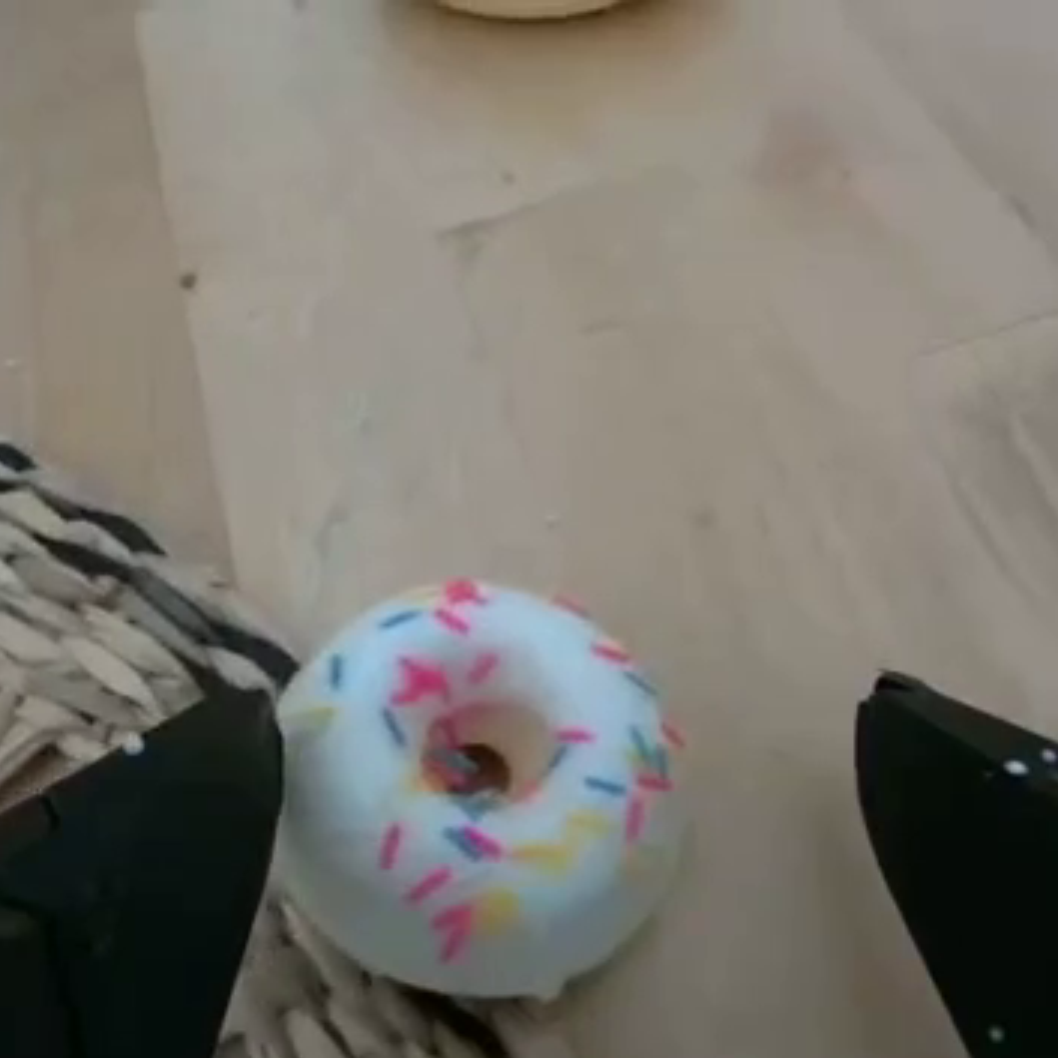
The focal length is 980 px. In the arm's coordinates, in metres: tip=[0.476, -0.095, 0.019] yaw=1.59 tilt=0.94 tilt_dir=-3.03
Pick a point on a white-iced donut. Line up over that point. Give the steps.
White-iced donut: pixel (481, 837)
Spot straight below the gripper: (573, 715)
Error right in the image: about -0.010 m
Error up in the image: about -0.014 m
Image right, in the arm's axes = (cos(yaw), sin(yaw)) = (cos(1.59), sin(1.59)) = (-0.019, 1.000)
Image up, in the arm's axes = (-sin(yaw), cos(yaw)) = (-1.000, -0.019)
Move = error right * image right + error up * image up = -0.010 * (-0.019, 1.000) + (-0.014) * (-1.000, -0.019) = (0.014, -0.010) m
Goal = tip + move = (0.476, -0.095) + (0.014, -0.010) = (0.490, -0.105) m
Length of the move = sqrt(0.014^2 + (-0.010)^2) = 0.017 m
Already lined up (within 0.02 m)? 0.017 < 0.02, so yes
